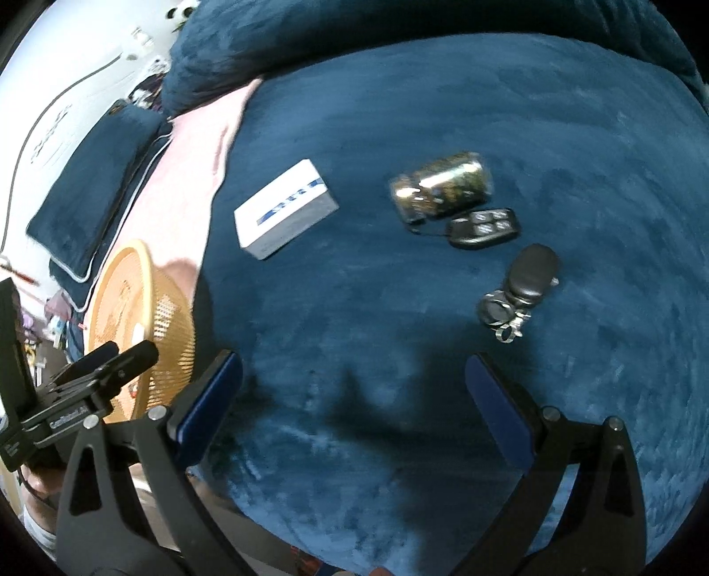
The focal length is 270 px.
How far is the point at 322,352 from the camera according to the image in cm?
24.0

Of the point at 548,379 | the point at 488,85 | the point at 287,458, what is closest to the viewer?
the point at 548,379

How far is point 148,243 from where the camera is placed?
0.472m

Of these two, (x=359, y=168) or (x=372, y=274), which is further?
(x=359, y=168)

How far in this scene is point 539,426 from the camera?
0.191 feet

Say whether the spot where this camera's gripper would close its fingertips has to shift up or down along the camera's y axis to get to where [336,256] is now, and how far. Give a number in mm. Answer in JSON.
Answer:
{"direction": "up", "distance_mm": 63}

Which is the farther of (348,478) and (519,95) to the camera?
(519,95)

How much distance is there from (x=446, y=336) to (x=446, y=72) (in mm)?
372

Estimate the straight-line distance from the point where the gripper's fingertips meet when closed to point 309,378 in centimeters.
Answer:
12.4

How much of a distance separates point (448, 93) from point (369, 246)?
0.801 feet

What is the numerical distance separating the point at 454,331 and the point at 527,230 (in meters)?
0.110

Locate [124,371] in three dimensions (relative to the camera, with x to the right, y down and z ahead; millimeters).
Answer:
(-140, 55, 120)

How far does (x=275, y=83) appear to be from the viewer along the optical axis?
497 mm

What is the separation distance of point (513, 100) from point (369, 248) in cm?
27.0

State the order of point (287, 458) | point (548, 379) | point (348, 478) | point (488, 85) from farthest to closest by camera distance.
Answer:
point (488, 85) > point (287, 458) > point (348, 478) > point (548, 379)

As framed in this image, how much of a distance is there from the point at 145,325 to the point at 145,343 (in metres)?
0.088

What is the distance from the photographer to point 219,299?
0.318m

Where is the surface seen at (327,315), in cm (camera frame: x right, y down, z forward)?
(-2.0, 2.9, 25.0)

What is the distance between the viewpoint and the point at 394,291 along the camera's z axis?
231 millimetres

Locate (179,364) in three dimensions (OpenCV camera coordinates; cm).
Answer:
(-19.4, 9.2, 25.8)

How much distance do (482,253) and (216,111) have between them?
749 mm

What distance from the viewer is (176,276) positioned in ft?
1.237

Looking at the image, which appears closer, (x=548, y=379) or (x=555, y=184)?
(x=548, y=379)

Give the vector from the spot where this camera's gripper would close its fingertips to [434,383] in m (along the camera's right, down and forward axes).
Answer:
(0.064, 0.040, 0.064)

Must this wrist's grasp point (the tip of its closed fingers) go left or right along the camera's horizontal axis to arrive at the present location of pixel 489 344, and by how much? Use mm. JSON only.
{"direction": "right", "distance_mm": 105}

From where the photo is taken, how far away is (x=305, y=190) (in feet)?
0.865

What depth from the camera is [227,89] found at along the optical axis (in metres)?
0.566
